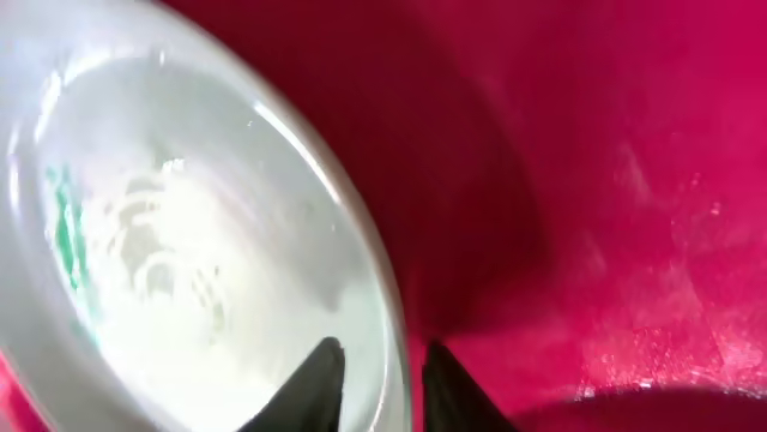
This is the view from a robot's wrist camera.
In the camera picture, the vertical way to aim at the tray at column 575, row 180 is up.
Distance from the claw tips to the smeared plate at column 180, row 240 is estimated at seventy-eight millimetres.
Looking through the camera, the tray at column 575, row 180 is about eighty millimetres away.
Measured against the claw, the tray at column 575, row 180 lies right.
